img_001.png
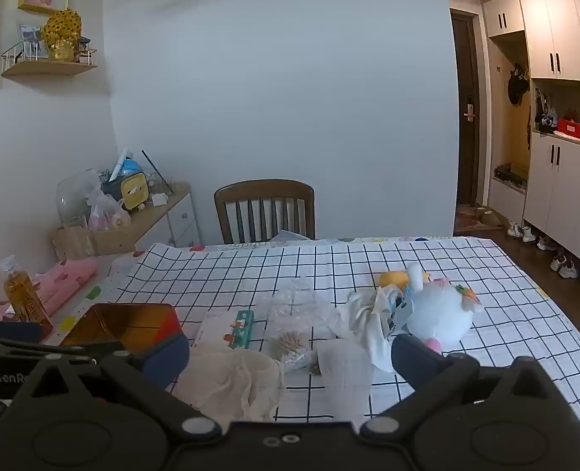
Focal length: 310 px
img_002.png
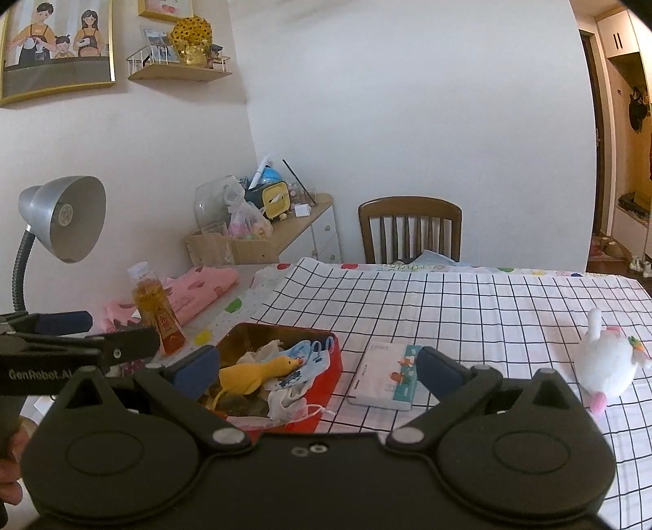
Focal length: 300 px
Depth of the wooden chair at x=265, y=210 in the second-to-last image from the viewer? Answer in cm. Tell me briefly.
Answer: About 140.3 centimetres from the camera.
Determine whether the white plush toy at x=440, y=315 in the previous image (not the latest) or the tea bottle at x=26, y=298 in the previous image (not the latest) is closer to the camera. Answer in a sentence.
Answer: I'd say the white plush toy.
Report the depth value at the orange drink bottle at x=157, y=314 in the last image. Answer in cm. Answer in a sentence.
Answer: The depth is 50.9 centimetres.
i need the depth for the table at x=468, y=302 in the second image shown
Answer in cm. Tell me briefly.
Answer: Depth: 53.2 centimetres.
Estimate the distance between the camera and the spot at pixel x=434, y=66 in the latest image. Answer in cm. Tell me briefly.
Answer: 94.5 centimetres from the camera.
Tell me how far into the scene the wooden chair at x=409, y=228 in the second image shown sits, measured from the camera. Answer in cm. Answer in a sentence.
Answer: I'd estimate 126.0 centimetres.
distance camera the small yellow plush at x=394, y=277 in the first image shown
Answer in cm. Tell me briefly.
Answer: About 52.4 centimetres from the camera.
